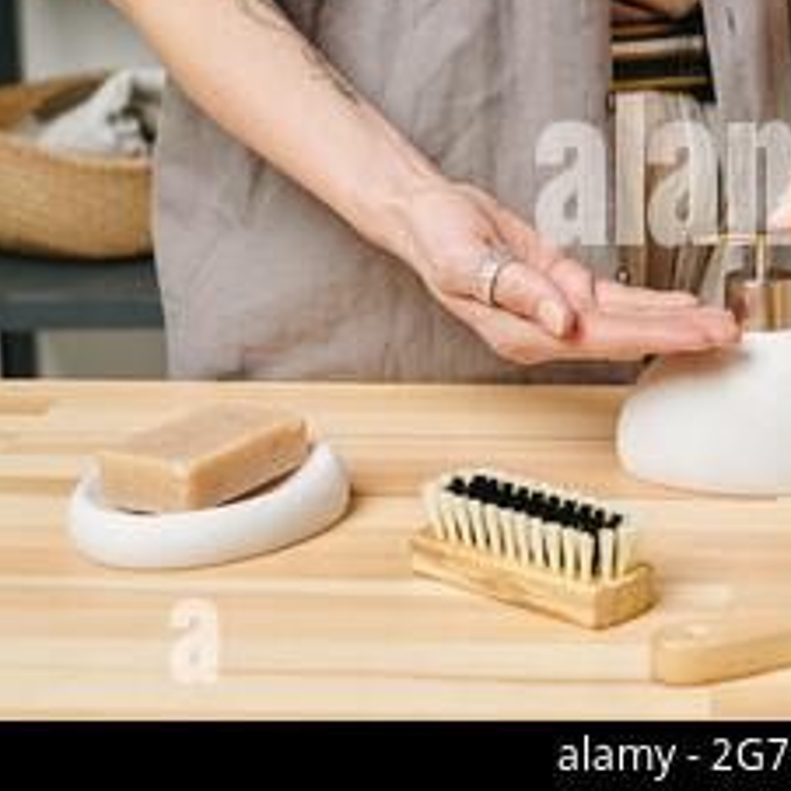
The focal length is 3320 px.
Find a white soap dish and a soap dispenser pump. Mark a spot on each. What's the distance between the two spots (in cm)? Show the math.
White soap dish: at (211, 526), depth ≈ 134.9 cm
Soap dispenser pump: at (750, 404), depth ≈ 142.2 cm
Offset across the image ≈ 22.4 cm
Depth offset = 142.2 − 134.9 = 7.3 cm
Distance = √(offset across the image² + depth offset²) = √(22.4² + 7.3²) = 23.6 cm
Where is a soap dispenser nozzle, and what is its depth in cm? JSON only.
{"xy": [764, 292], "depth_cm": 142.9}
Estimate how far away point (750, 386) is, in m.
1.419
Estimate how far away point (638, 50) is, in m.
1.765
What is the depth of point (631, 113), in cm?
175.7
